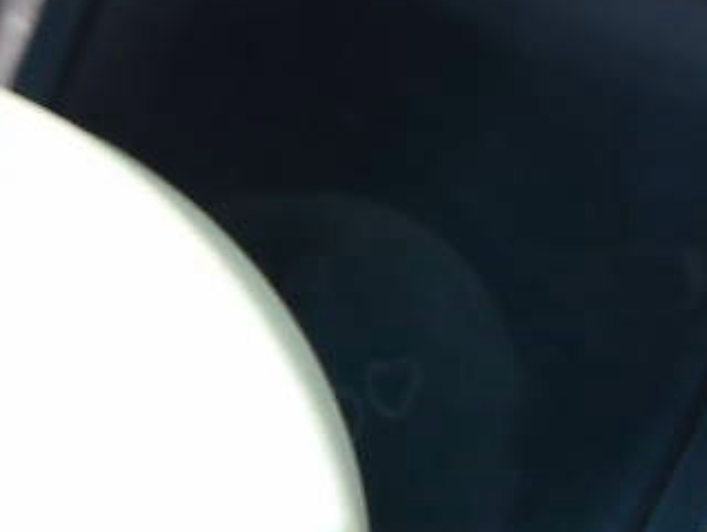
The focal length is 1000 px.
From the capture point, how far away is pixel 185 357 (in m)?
0.15

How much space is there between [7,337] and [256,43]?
78 millimetres

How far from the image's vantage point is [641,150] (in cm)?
18.2

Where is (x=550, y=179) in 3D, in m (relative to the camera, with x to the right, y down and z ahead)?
(0.036, -0.016, 0.186)

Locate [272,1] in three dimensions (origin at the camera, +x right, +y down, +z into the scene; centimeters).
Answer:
(-1.6, -5.1, 20.0)

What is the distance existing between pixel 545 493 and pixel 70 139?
11.5cm

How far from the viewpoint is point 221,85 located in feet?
0.66

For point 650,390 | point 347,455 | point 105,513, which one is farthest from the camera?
point 650,390

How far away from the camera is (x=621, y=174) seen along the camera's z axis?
18.2 centimetres

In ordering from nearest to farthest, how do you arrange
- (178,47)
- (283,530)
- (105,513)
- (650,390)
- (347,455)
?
1. (347,455)
2. (283,530)
3. (105,513)
4. (650,390)
5. (178,47)

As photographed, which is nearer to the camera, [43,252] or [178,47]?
[43,252]

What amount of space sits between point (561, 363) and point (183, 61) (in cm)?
9.5

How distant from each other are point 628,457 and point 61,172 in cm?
11.2

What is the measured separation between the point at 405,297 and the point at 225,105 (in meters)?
0.05

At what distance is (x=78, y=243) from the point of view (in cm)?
14.3

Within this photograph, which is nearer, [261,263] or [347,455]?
[347,455]

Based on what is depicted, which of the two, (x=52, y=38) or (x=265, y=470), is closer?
(x=265, y=470)

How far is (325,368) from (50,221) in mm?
73

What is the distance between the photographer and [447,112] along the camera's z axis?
7.52 inches

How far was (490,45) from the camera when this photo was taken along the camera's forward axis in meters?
0.19

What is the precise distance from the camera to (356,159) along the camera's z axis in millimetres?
195

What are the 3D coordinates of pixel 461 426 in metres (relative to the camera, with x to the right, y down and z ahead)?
(0.020, 0.030, 0.189)

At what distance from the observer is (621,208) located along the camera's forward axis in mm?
182
